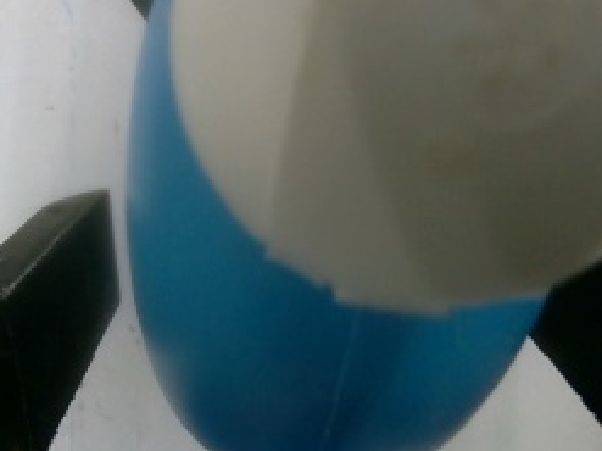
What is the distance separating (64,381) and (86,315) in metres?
0.012

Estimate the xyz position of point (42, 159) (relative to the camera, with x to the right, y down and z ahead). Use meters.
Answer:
(-0.145, -0.037, 0.284)

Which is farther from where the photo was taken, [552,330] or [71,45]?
[71,45]

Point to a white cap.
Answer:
[454, 96]

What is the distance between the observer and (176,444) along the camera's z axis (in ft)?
0.947

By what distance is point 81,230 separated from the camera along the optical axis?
8.7cm

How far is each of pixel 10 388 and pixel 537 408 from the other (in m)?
0.302

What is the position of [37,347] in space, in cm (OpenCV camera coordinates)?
(-3.8, 1.7, 7.3)

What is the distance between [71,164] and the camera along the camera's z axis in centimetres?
28.6

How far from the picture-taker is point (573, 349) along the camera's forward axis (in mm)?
91

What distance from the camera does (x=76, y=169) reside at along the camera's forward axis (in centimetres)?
28.6

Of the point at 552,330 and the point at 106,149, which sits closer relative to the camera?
the point at 552,330

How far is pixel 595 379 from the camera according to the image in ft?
0.284

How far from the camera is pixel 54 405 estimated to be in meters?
0.079

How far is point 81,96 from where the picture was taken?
28.7 centimetres
